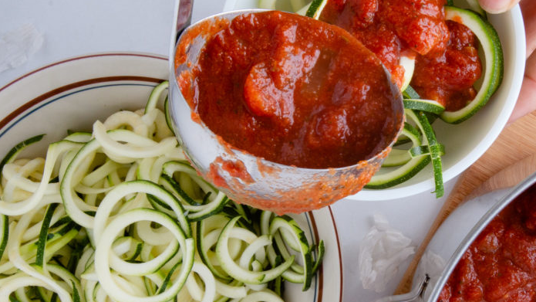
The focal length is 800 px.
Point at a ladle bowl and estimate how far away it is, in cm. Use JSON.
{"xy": [246, 164], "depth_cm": 28.6}
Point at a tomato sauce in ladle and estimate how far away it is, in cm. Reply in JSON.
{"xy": [281, 108], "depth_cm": 29.9}
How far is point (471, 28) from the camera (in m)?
0.344
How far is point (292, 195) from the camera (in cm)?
29.5
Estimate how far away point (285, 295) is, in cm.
41.0
